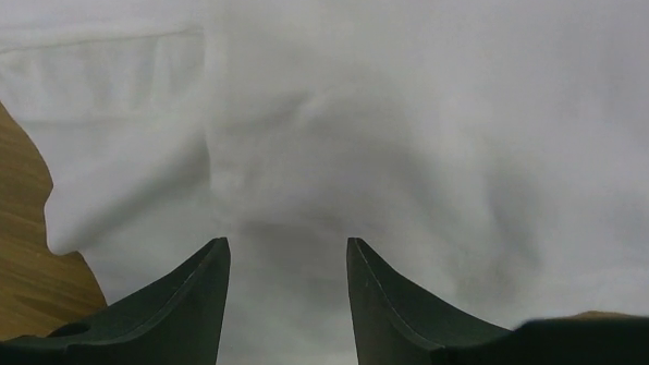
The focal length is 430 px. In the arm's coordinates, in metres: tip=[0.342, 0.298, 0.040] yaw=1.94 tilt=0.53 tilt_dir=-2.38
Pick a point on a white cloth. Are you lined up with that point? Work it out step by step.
White cloth: pixel (388, 90)
Going straight down, the gripper lands at: (300, 219)
Offset right in the picture ≈ 0.032 m
Offset up in the picture ≈ 0.051 m
Picture right, in the arm's axes = (cos(yaw), sin(yaw)) = (cos(1.94), sin(1.94)) = (-0.361, 0.933)
Picture up, in the arm's axes = (-sin(yaw), cos(yaw)) = (-0.933, -0.361)
Move = offset right * picture right + offset up * picture up = 0.032 * (-0.361, 0.933) + 0.051 * (-0.933, -0.361) = (-0.059, 0.011) m
Target = tip + move = (0.342, 0.298) + (-0.059, 0.011) = (0.283, 0.309) m
Length of the move = sqrt((-0.059)^2 + 0.011^2) = 0.060 m
Lined up (within 0.02 m)? 0.060 >= 0.02, so no
